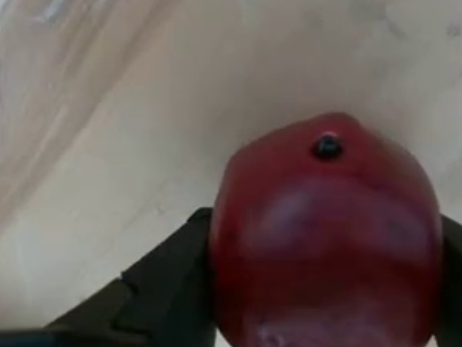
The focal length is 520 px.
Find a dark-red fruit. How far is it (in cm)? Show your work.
Location: (326, 265)
Edge pixels: (210, 247), (441, 247)
Size in pixels = 441 - 210 = 231 px
Real size ~ 3.9 cm
Depth = focal length * real size / size in pixels = 520 * 3.9 / 231 = 8.8 cm
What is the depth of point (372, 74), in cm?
10.5
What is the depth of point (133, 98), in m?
0.11
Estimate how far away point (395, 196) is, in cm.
8.4
